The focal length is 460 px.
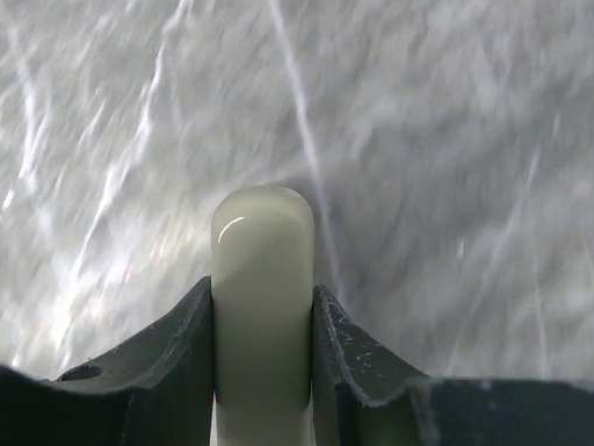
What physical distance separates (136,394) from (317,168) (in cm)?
12.2

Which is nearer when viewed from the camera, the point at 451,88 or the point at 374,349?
the point at 374,349

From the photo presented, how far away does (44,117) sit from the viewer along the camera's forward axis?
0.560 feet

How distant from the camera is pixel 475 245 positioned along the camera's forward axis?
0.174 meters

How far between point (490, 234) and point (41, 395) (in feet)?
0.544

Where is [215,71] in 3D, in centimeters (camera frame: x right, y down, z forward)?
(-3.1, -5.6, 17.1)

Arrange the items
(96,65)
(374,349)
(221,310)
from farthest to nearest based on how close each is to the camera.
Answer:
(96,65) > (221,310) > (374,349)

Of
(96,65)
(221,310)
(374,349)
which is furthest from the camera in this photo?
(96,65)

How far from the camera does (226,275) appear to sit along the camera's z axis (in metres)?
0.123

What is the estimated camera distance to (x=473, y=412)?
0.034 m

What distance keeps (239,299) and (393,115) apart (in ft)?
0.307

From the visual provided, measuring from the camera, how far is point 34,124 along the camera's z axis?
17.1cm

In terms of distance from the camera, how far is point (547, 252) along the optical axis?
0.573 ft

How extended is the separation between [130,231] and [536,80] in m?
0.163

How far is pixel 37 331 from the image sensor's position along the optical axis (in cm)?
17.4

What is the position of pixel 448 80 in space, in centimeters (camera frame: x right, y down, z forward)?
(5.6, -5.3, 17.2)

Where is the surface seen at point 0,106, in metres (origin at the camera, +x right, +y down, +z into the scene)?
(-0.113, -0.044, 0.170)

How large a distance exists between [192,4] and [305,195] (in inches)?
3.25

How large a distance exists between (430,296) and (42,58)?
17.3 centimetres

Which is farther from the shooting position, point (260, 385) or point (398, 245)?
point (398, 245)

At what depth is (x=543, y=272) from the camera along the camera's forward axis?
17.5 cm

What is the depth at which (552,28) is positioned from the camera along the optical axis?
17.1 cm
